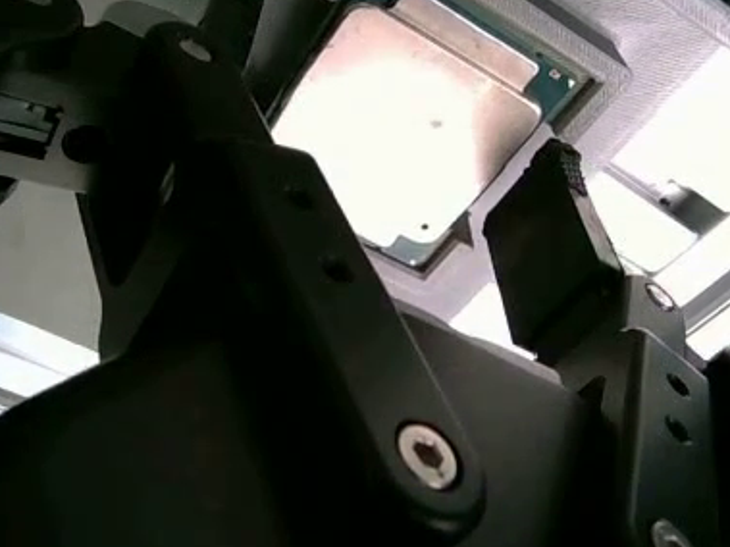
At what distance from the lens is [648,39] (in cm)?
14.6

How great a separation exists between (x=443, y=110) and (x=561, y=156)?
0.023m

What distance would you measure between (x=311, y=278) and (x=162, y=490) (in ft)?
0.087

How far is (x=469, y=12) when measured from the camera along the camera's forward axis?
13.2 centimetres

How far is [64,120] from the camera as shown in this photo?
4.28 inches

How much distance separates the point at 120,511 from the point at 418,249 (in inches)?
4.36

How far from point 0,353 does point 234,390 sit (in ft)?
0.531

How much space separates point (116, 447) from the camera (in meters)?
0.065

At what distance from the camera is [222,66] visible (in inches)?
4.36

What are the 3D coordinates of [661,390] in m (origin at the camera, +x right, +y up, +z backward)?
(0.038, -0.015, -0.100)

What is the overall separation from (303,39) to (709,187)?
0.102 m

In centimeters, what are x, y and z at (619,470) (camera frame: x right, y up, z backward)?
(2.8, -2.1, -8.4)

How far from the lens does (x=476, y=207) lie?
0.167 metres

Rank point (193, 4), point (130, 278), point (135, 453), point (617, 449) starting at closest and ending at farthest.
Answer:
point (135, 453), point (617, 449), point (130, 278), point (193, 4)

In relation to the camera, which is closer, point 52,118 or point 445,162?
point 52,118

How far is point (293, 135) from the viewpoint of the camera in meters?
0.143

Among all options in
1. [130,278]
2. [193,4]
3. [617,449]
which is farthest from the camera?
[193,4]

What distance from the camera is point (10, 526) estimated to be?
0.056 metres

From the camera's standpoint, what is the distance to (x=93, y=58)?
0.109 m

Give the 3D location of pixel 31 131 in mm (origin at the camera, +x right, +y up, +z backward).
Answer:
(-48, 20, -108)

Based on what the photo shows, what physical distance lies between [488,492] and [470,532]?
0.033ft

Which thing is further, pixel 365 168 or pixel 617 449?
pixel 365 168
